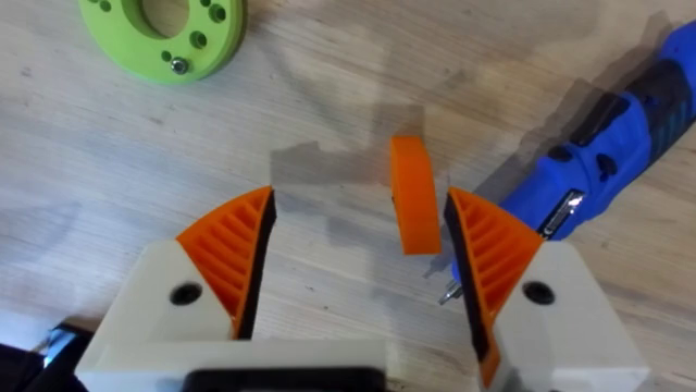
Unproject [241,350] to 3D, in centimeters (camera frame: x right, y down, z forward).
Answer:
(-3.2, 4.7, 11.6)

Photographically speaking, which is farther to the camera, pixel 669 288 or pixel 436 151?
pixel 669 288

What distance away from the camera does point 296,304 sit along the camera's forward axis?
12.74 inches

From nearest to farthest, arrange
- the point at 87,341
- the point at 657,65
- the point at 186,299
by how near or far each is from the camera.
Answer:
the point at 186,299 → the point at 657,65 → the point at 87,341

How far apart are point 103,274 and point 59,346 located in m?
0.08

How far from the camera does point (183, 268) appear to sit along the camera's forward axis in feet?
0.50

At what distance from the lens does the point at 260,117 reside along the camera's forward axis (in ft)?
0.89

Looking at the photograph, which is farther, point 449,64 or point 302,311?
point 302,311

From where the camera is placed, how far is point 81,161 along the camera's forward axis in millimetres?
282

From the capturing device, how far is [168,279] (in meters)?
0.15

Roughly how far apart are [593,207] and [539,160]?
4.2 cm

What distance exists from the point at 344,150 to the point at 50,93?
20.0 centimetres

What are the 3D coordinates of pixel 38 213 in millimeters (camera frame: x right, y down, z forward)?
(-235, 18, 297)

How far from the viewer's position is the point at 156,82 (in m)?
0.26

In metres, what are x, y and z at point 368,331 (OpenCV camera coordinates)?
(0.013, 0.118, 0.333)

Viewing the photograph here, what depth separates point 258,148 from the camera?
10.93 inches

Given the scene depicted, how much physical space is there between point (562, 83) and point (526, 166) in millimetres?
59

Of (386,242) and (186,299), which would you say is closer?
(186,299)

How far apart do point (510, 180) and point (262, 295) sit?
210 millimetres

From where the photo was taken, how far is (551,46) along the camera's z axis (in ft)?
0.83

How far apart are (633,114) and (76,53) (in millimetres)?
348

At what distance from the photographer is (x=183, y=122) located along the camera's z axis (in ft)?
0.89

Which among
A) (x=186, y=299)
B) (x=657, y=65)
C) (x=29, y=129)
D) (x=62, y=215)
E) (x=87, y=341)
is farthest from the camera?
(x=87, y=341)
